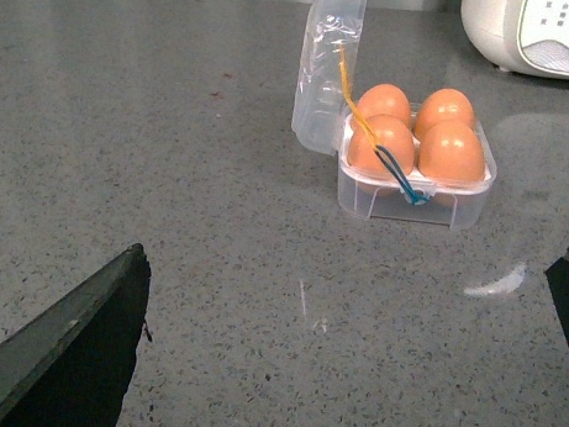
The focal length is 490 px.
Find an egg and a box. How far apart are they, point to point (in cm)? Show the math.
Egg: at (447, 103), depth ≈ 34.3 cm
Box: at (326, 124), depth ≈ 32.4 cm
Difference in the image plane ≈ 8.7 cm
Depth difference = 34.3 - 32.4 = 1.9 cm
Straight-line distance = sqrt(difference in the image plane^2 + depth difference^2) = sqrt(8.7^2 + 1.9^2) = 8.9 cm
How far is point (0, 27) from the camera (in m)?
0.607
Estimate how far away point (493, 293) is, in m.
0.277
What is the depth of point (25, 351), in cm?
6.9
